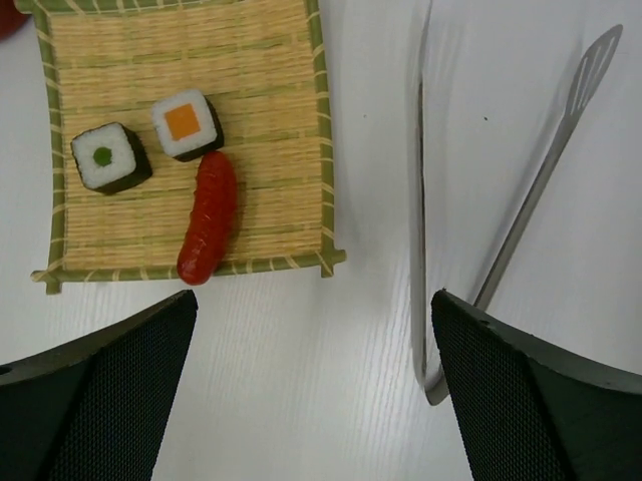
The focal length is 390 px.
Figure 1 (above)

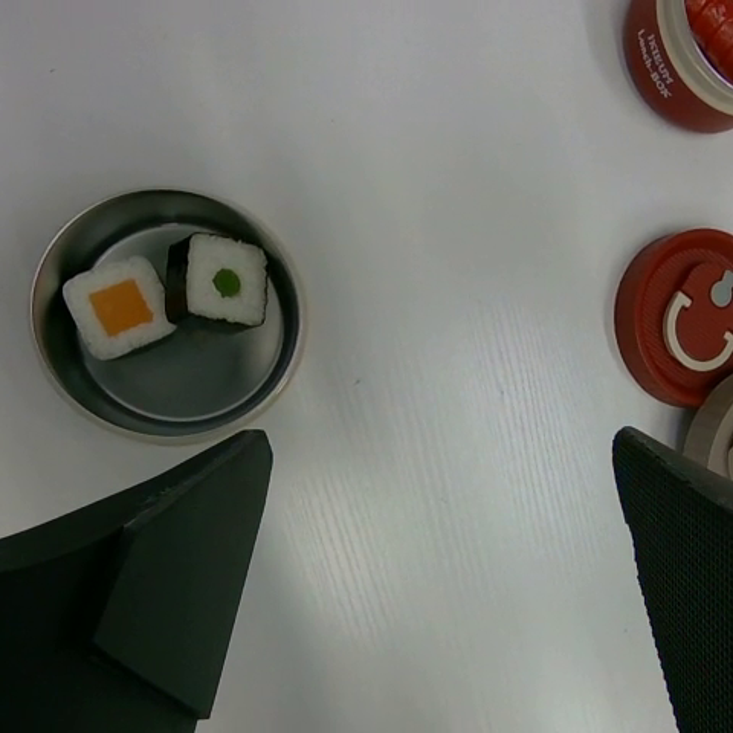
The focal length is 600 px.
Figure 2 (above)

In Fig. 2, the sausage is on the right.
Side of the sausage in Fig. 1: left.
